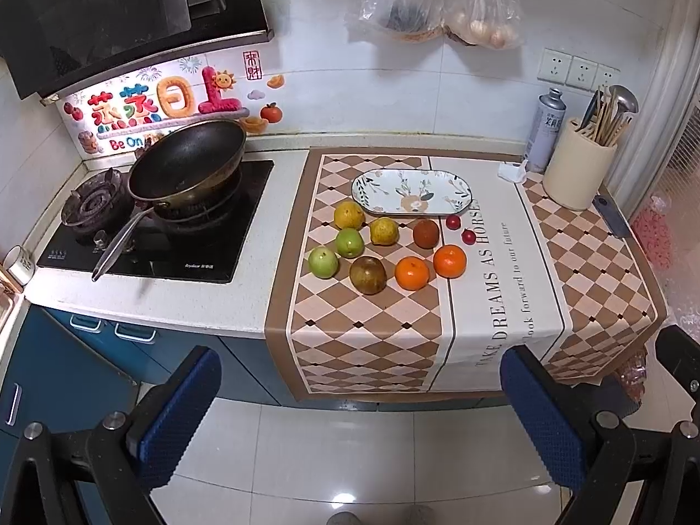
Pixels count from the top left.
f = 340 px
For someone behind the camera facing the same way, is the utensil holder at pixel (581, 170) on their right-hand side? Return JSON.
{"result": "yes"}
If this photo were rotated 180 degrees, would the wok end up right of centre? Return JSON.
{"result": "yes"}
